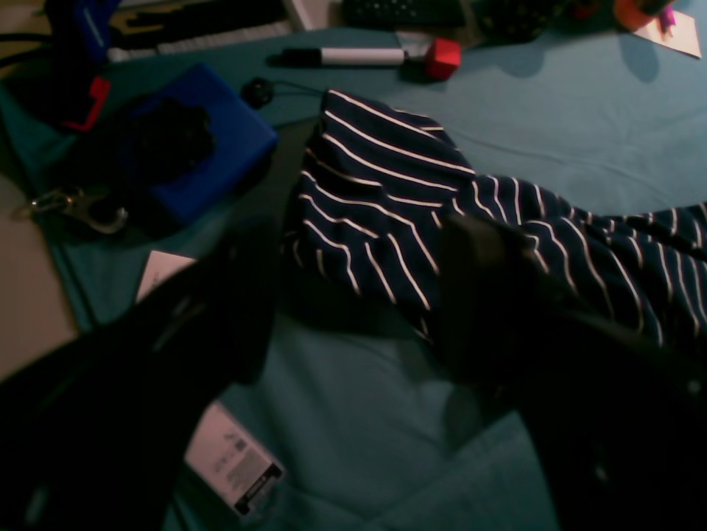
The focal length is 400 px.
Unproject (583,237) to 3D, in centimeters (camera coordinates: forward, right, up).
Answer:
(40.6, 23.9, 2.8)

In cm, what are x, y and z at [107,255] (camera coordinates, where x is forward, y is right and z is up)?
(35.3, -21.2, 0.8)

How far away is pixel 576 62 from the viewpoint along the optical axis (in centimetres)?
51.4

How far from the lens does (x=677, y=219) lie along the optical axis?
0.45 meters

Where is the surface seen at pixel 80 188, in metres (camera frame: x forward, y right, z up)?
(0.349, -0.232, 0.065)

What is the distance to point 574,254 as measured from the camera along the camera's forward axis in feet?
1.31

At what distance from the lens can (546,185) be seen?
468 millimetres

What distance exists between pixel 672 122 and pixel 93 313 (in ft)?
2.38

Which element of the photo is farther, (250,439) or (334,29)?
(334,29)

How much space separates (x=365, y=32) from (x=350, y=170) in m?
0.19

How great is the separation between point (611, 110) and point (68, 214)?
2.047 ft

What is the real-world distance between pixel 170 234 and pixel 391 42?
0.32 m

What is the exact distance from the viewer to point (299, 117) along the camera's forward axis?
16.46 inches

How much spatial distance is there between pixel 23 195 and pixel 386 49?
0.38 metres

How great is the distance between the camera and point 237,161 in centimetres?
35.3

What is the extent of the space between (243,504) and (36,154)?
0.34 meters

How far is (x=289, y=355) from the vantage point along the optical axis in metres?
0.37

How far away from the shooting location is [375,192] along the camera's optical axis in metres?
0.38

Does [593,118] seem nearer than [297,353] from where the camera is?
No

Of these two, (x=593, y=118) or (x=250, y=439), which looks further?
(x=593, y=118)

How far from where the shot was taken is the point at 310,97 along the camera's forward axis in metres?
0.42
